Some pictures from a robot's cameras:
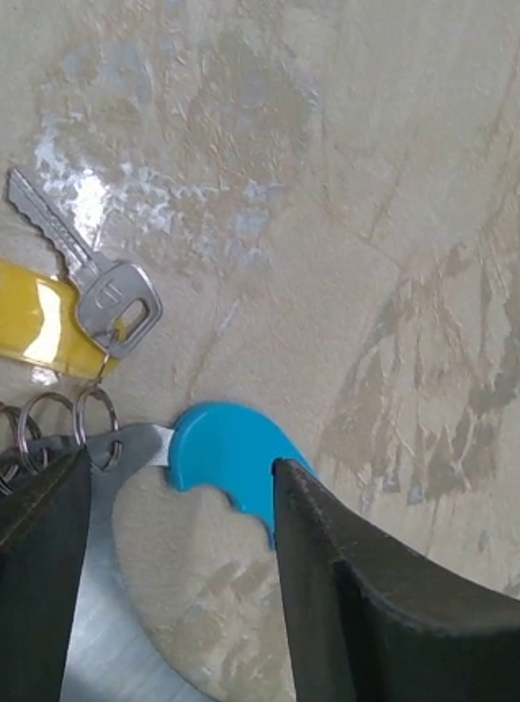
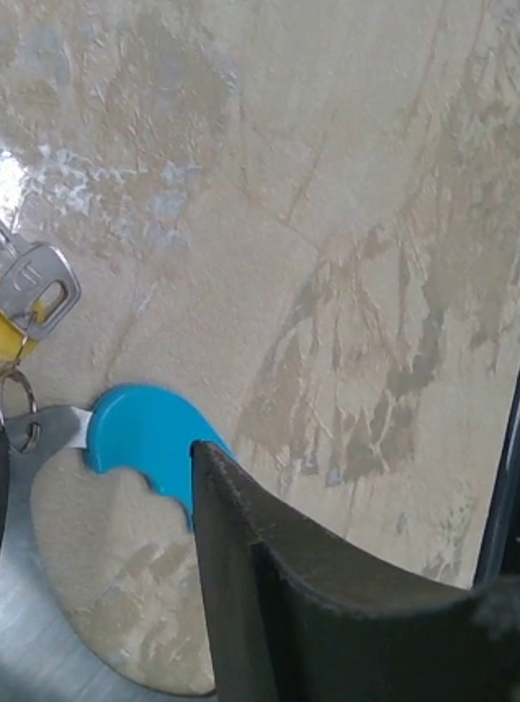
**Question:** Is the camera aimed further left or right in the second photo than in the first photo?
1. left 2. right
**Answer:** 2

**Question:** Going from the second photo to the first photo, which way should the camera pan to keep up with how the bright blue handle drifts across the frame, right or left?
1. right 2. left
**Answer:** 1

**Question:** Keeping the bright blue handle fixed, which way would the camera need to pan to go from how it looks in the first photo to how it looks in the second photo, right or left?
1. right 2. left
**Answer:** 1

